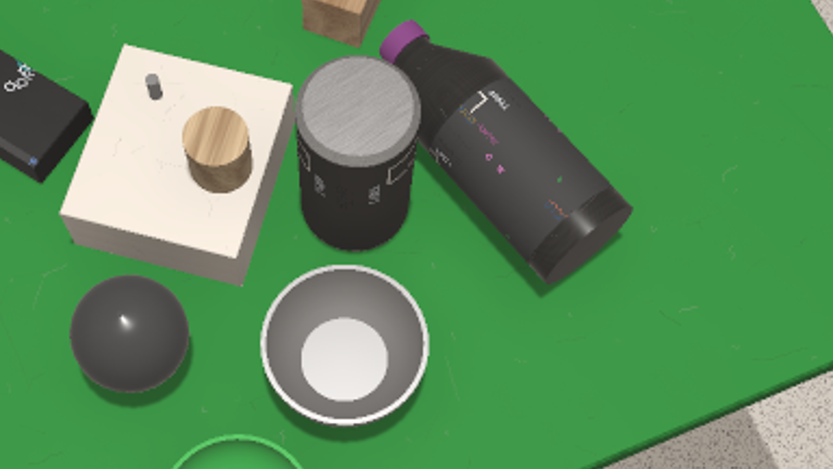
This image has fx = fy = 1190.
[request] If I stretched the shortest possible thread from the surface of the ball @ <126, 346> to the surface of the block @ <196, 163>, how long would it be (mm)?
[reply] Roughly 22mm
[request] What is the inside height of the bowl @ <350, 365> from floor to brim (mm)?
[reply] Roughly 31mm
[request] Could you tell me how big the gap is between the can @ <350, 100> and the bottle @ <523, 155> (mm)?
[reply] Roughly 15mm
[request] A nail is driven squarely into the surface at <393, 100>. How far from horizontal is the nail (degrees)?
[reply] Roughly 90°
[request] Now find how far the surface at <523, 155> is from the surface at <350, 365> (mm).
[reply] Roughly 156mm
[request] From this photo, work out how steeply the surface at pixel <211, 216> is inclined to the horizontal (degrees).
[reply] Roughly 0°
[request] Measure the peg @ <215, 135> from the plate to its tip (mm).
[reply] Roughly 36mm
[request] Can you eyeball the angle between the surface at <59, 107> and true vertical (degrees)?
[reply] Roughly 90°
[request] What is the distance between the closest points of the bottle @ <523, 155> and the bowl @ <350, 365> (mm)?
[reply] Roughly 69mm
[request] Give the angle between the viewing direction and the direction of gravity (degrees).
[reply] Roughly 24°
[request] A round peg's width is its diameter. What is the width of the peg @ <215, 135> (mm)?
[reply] Roughly 37mm
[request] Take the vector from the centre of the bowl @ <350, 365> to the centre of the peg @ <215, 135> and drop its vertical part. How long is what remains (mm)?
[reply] Roughly 128mm
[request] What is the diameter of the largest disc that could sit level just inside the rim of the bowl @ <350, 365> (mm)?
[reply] Roughly 89mm
